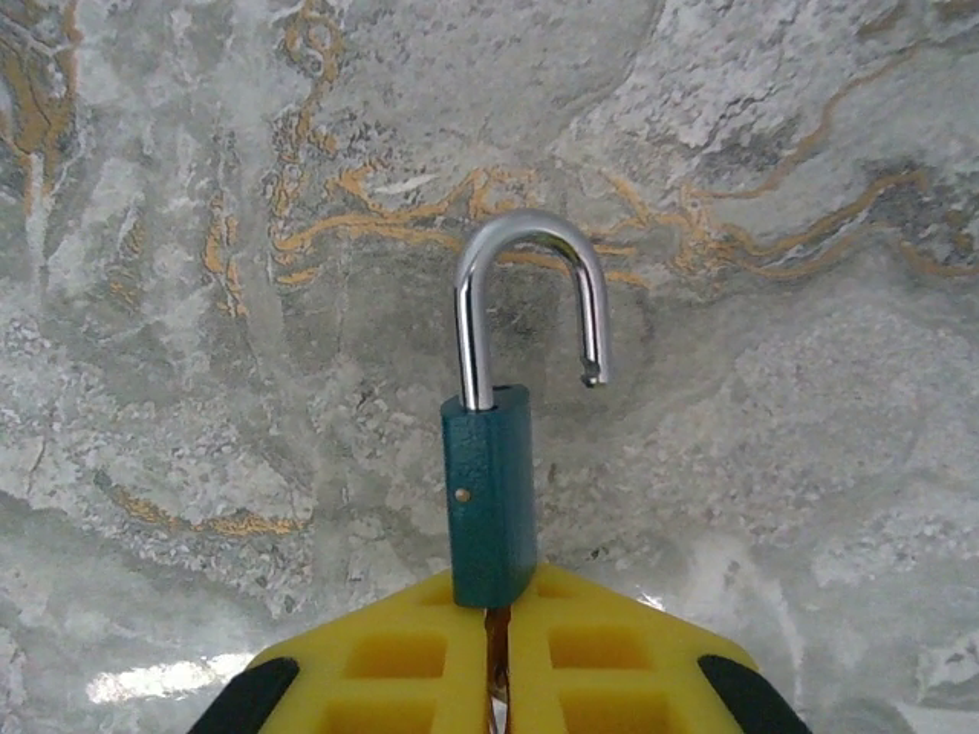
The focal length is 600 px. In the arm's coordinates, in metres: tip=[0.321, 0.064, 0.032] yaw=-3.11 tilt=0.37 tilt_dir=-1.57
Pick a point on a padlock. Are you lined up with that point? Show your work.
Padlock: at (491, 497)
Where the gripper would land: (495, 548)
Gap right in the image ≈ 0.000 m
Gap up in the image ≈ 0.021 m
Image right, in the arm's axes = (cos(yaw), sin(yaw)) = (cos(-3.11), sin(-3.11)) = (-1.000, -0.032)
Image up, in the arm's axes = (-sin(yaw), cos(yaw)) = (0.032, -1.000)
Move = gap right · image right + gap up · image up = 0.000 · (-1.000, -0.032) + 0.021 · (0.032, -1.000) = (0.001, -0.021) m
Goal = tip + move = (0.321, 0.064) + (0.001, -0.021) = (0.322, 0.043) m
Distance to move = √(0.001² + (-0.021)²) = 0.021 m
Lined up (within 0.02 m)? 0.021 ≥ 0.02, so no
